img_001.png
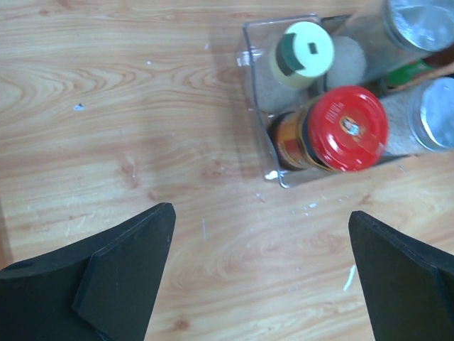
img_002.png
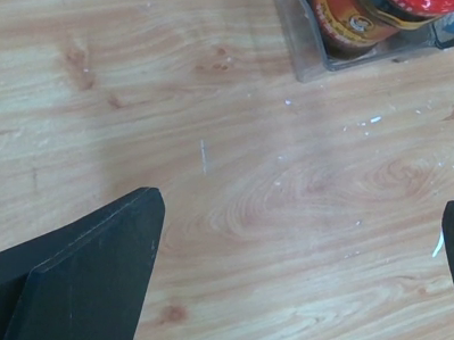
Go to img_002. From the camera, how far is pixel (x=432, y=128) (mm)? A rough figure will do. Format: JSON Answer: {"result_mm": 369}
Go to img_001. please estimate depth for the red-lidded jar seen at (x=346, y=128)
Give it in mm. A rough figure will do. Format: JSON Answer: {"result_mm": 219}
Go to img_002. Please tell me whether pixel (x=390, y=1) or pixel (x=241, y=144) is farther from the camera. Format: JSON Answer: {"result": "pixel (x=241, y=144)"}
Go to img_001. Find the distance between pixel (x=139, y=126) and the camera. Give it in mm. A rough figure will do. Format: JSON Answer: {"result_mm": 329}
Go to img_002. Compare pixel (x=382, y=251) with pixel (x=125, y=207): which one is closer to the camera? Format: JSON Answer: {"result": "pixel (x=125, y=207)"}
